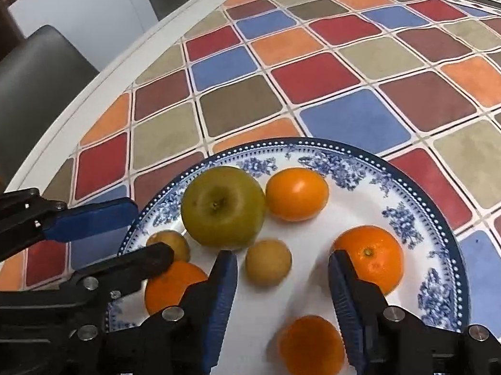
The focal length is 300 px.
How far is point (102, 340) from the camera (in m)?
0.06
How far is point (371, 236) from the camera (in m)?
0.14
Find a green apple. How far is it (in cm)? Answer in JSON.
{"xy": [223, 204], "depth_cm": 15.1}
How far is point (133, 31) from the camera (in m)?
0.85
